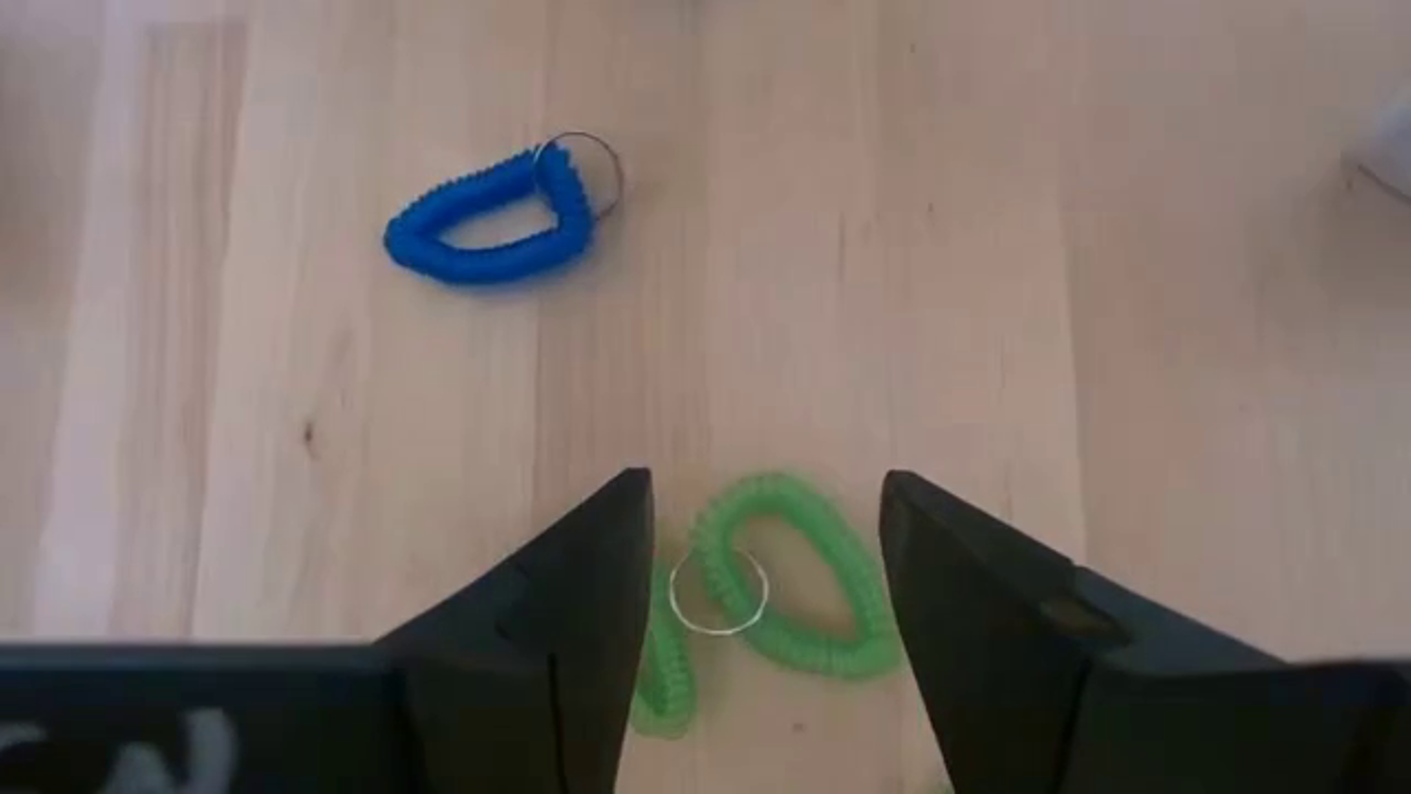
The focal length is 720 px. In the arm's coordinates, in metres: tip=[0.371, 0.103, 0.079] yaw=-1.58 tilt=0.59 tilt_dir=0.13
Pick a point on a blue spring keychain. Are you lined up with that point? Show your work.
Blue spring keychain: at (536, 173)
Spot straight below the gripper: (773, 536)
Offset right in the image ≈ -0.062 m
Offset up in the image ≈ 0.095 m
Image right, in the arm's axes = (cos(yaw), sin(yaw)) = (cos(-1.58), sin(-1.58)) = (-0.009, -1.000)
Image up, in the arm's axes = (-sin(yaw), cos(yaw)) = (1.000, -0.009)
Move = offset right * image right + offset up * image up = -0.062 * (-0.009, -1.000) + 0.095 * (1.000, -0.009) = (0.096, 0.061) m
Target = tip + move = (0.371, 0.103) + (0.096, 0.061) = (0.467, 0.164) m
Distance to move = sqrt(0.096^2 + 0.061^2) = 0.114 m
Lined up (within 0.02 m)? 0.114 >= 0.02, so no
